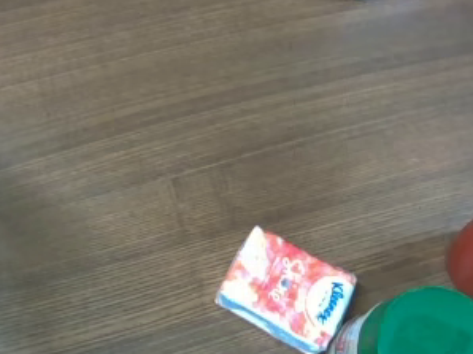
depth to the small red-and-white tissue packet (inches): 12.4
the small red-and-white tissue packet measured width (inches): 2.9
